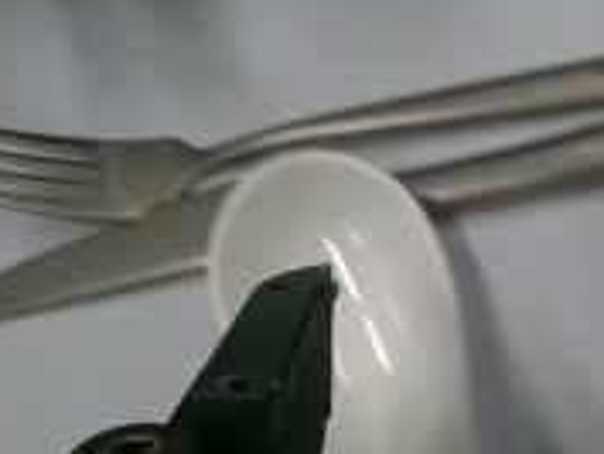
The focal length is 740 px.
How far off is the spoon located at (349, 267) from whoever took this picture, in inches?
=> About 5.3 inches.
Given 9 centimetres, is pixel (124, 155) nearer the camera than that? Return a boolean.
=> false
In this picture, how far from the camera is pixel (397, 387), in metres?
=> 0.119 metres from the camera.
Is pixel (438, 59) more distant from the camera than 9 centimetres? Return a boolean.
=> true
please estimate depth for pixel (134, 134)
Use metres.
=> Pixel (134, 134) sits about 0.195 metres away.
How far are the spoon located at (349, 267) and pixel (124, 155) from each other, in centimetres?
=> Roughly 7.9 centimetres.
